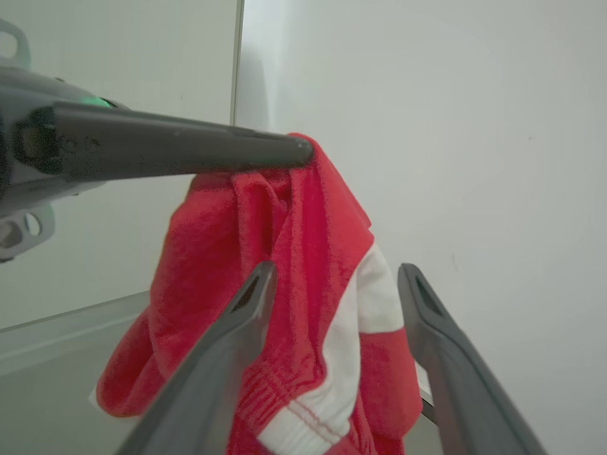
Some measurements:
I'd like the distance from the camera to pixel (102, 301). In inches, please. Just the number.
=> 26.8
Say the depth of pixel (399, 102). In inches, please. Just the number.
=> 24.6
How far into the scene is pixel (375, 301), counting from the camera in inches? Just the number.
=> 4.3
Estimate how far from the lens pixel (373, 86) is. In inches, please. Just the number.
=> 26.4
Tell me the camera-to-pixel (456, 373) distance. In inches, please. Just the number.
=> 2.4
